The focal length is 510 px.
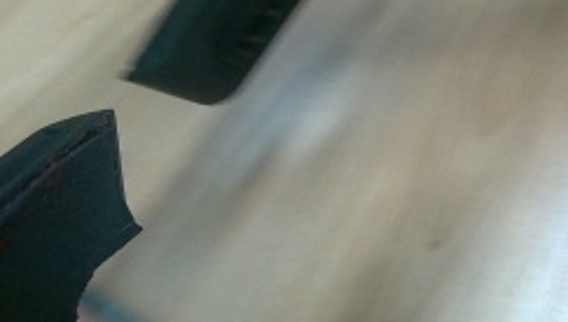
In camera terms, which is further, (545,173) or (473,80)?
(473,80)

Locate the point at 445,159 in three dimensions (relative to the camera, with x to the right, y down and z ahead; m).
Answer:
(0.071, -0.001, 0.221)

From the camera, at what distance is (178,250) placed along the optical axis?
0.710 feet

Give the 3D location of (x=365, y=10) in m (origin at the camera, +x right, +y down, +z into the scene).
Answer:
(0.044, -0.082, 0.267)

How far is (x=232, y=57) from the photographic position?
0.112 m

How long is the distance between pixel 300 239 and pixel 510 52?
14.0 cm

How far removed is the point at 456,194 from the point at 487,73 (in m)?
0.068

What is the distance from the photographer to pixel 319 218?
21.6 centimetres

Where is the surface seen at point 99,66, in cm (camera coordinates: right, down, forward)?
(-9.6, -5.0, 26.9)

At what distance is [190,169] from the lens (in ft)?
0.767

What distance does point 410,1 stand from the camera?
0.267 meters

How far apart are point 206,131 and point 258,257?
0.067 m

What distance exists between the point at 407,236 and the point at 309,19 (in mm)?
128

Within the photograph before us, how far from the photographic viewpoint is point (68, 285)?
2.80 inches

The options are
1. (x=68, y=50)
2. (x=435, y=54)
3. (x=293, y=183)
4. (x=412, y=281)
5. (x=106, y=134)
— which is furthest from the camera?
(x=68, y=50)

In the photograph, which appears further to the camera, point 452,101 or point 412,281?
point 452,101

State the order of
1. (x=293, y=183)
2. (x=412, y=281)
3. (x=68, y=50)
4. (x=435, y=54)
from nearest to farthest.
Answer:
(x=412, y=281)
(x=293, y=183)
(x=435, y=54)
(x=68, y=50)

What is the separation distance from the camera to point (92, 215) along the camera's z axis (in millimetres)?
76

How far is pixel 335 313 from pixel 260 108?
3.97 inches

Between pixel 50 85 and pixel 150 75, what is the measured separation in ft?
0.618

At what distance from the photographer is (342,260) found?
0.206 meters

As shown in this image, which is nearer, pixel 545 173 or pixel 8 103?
pixel 545 173

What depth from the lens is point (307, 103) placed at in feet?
0.797
